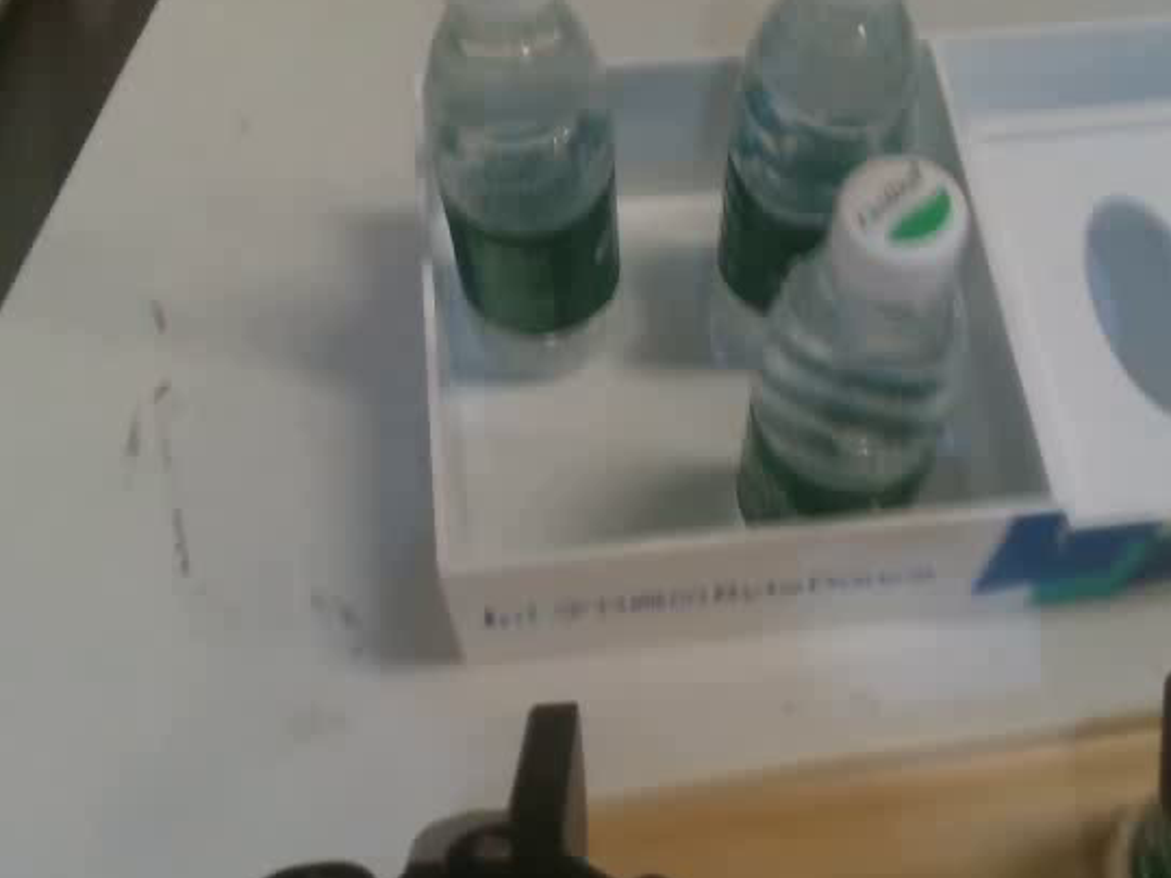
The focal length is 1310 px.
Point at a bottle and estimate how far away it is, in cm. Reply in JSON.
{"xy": [520, 133], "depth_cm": 38.8}
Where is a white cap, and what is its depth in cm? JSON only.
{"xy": [900, 227], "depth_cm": 31.2}
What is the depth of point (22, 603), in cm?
46.5
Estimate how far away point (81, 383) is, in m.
0.50
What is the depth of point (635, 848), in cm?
42.6
